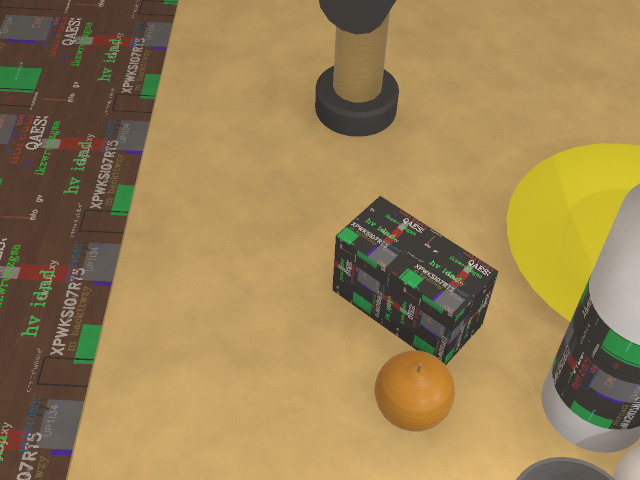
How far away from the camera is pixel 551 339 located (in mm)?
798

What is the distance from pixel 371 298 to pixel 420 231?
2.87 inches

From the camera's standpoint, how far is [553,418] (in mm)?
739

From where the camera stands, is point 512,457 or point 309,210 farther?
point 309,210

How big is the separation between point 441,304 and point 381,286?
2.47 inches

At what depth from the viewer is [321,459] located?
0.721 m

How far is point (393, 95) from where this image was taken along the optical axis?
37.04 inches

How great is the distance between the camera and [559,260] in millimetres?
845

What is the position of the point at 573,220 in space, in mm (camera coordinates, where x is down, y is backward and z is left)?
(-19, -881, -246)

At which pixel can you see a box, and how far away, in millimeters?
(412, 279), 735 millimeters

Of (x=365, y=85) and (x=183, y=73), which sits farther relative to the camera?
(x=183, y=73)

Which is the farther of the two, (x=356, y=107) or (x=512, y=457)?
(x=356, y=107)

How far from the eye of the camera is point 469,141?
3.120ft

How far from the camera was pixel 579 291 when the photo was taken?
0.821m

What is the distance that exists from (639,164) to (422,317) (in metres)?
0.327

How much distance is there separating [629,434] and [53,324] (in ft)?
4.187

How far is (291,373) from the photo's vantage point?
77.0cm

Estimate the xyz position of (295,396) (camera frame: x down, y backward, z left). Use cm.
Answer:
(13.1, -75.6, 2.0)
